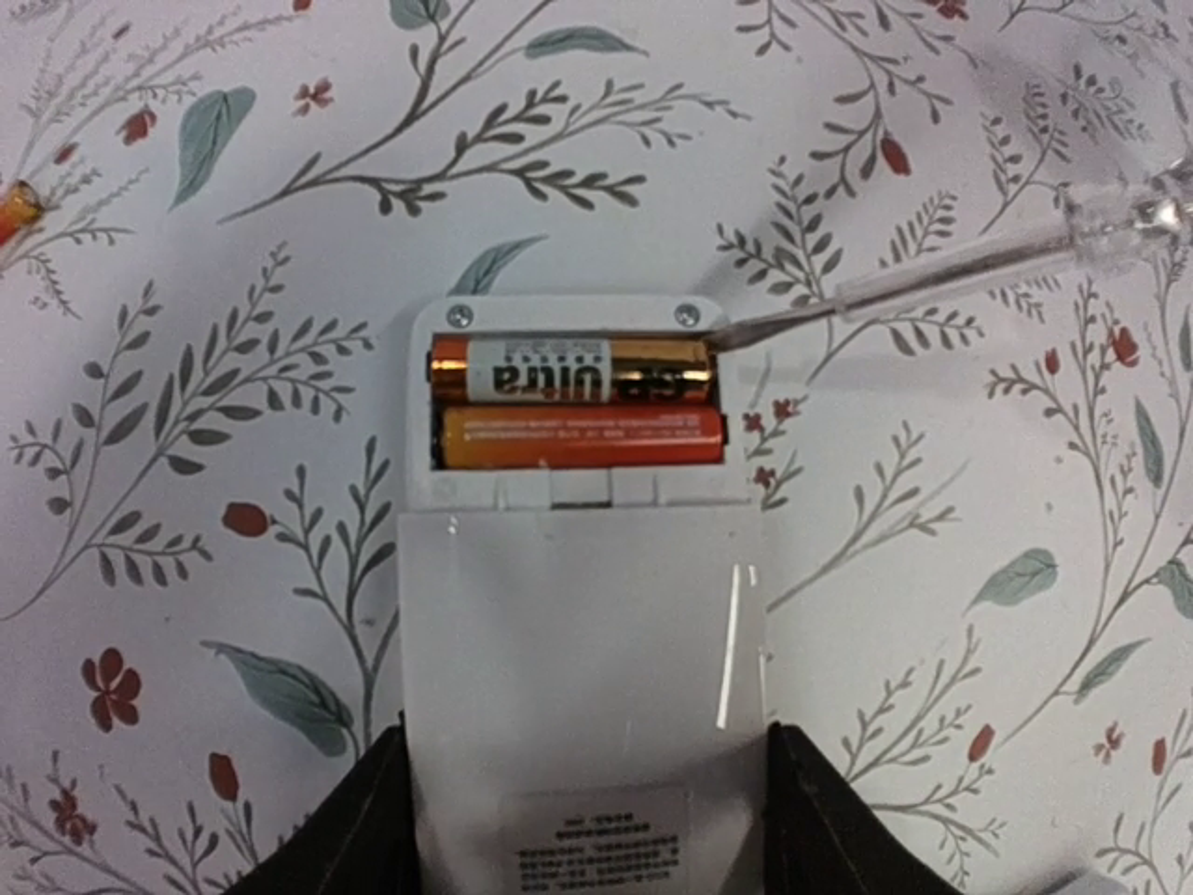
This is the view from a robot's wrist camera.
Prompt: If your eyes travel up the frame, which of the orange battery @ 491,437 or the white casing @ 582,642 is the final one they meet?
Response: the orange battery

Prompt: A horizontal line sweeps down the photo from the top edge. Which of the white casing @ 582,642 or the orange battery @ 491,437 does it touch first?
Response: the orange battery

